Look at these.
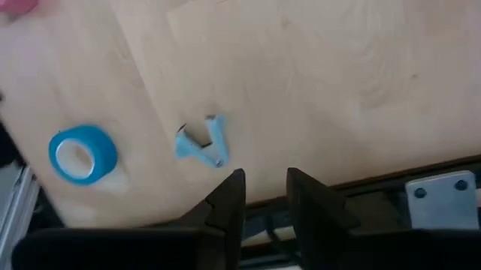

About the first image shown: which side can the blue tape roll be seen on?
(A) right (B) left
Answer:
B
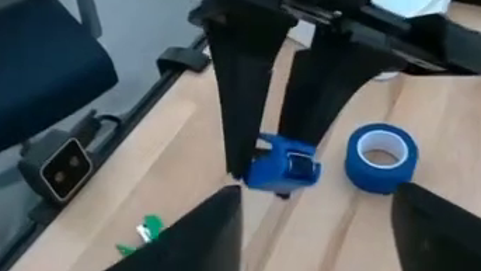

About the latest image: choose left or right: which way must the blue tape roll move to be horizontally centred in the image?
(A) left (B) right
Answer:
A
